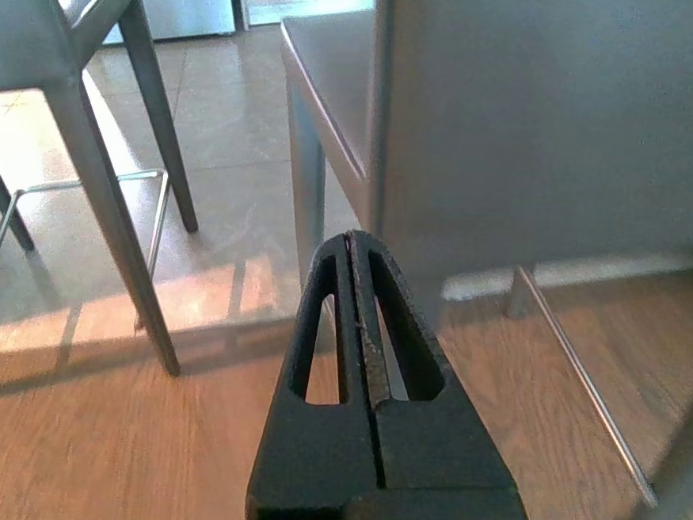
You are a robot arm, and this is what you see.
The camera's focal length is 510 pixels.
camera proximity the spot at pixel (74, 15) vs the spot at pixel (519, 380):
The spot at pixel (74, 15)
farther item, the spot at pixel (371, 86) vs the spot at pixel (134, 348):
The spot at pixel (134, 348)
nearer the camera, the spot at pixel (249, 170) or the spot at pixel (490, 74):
The spot at pixel (490, 74)
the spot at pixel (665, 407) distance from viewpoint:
0.82 metres
